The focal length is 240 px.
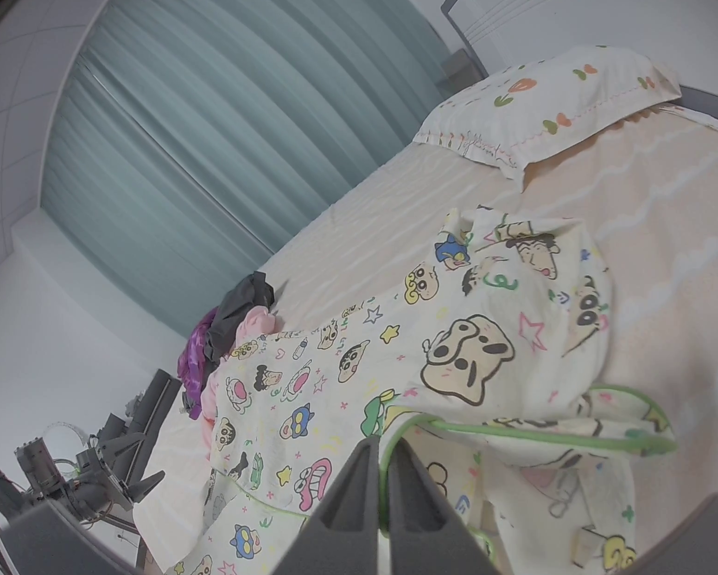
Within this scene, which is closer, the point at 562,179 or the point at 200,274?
the point at 562,179

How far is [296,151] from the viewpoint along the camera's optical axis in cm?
130.8

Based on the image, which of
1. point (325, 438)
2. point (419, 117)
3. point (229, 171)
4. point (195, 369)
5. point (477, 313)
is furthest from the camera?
point (229, 171)

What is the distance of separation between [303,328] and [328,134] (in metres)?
1.266

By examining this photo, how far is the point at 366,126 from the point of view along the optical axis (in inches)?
48.39

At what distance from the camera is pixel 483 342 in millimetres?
113

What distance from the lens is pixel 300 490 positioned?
17.0 cm

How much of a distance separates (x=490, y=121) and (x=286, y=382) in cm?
49.2

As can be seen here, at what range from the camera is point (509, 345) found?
0.366ft

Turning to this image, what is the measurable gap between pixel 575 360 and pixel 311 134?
59.99 inches

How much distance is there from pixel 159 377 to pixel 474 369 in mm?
2898

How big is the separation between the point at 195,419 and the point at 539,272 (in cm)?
79.2

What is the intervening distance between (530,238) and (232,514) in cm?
44.3

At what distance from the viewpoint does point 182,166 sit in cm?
132.2

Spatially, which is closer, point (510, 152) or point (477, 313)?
point (477, 313)

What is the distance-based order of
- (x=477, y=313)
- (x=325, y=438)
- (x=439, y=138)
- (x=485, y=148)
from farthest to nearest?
1. (x=439, y=138)
2. (x=485, y=148)
3. (x=325, y=438)
4. (x=477, y=313)

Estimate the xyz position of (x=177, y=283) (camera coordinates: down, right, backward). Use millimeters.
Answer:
(-74, -1652, -1906)

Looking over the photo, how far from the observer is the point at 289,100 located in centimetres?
113.7

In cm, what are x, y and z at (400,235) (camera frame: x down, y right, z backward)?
(-8.7, 6.9, -39.8)

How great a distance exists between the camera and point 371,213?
0.605 metres

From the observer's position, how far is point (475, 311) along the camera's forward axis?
0.128m

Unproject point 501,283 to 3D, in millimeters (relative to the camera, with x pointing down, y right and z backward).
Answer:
(-4, 91, -140)

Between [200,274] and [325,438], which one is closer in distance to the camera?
[325,438]
